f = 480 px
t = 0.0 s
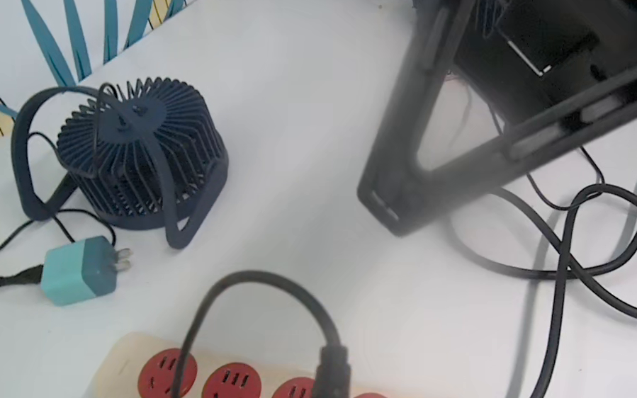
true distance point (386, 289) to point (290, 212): 0.118 m.
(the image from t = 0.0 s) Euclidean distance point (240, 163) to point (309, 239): 0.123 m.
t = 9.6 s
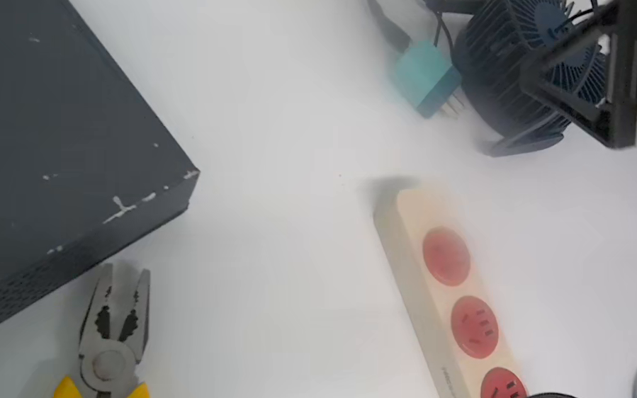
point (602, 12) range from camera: 0.219 m.
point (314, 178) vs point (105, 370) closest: Point (105, 370).
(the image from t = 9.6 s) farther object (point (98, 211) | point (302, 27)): Point (302, 27).
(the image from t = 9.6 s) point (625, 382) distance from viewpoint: 0.354 m.
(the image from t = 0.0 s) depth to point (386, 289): 0.365 m.
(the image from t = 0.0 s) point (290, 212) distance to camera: 0.436 m.
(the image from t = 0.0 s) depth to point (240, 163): 0.489 m.
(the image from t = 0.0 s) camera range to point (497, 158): 0.099 m.
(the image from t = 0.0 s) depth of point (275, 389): 0.293 m.
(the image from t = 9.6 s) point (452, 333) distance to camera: 0.273 m.
